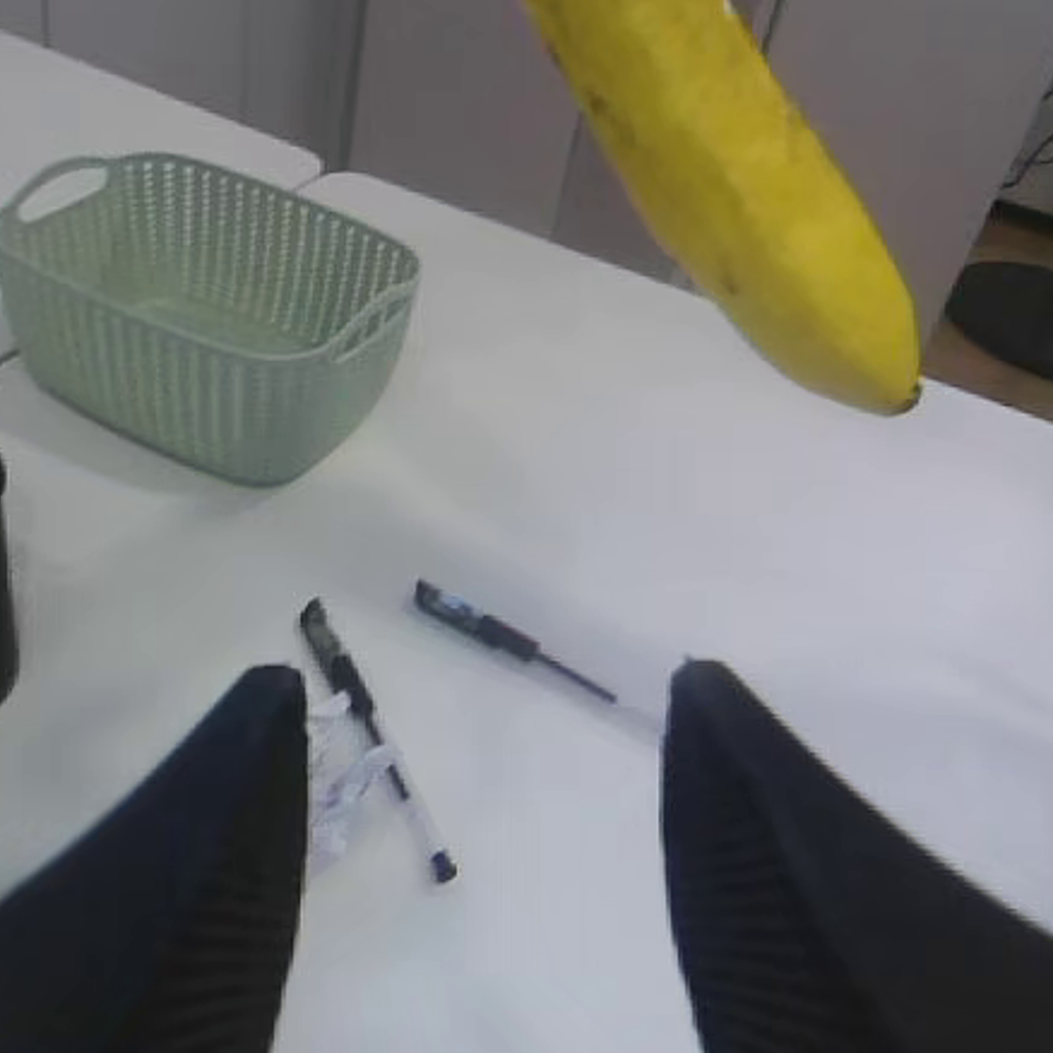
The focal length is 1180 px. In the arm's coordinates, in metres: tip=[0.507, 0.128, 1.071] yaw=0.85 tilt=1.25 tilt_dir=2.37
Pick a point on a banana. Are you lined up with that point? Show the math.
Banana: at (734, 181)
Spot straight below the gripper: below the picture
Gap right in the picture ≈ 0.089 m
Gap up in the picture ≈ 0.258 m
Picture right, in the arm's axes = (cos(yaw), sin(yaw)) = (cos(0.85), sin(0.85)) = (0.660, 0.751)
Picture up, in the arm's axes = (-sin(yaw), cos(yaw)) = (-0.751, 0.660)
Move = gap right × picture right + gap up × picture up = 0.089 × (0.660, 0.751) + 0.258 × (-0.751, 0.660) = (-0.135, 0.237) m
New position = tip + move = (0.507, 0.128) + (-0.135, 0.237) = (0.372, 0.365) m
Distance to move = √((-0.135)² + 0.237²) = 0.273 m
Lined up (within 0.02 m)? 0.273 ≥ 0.02, so no
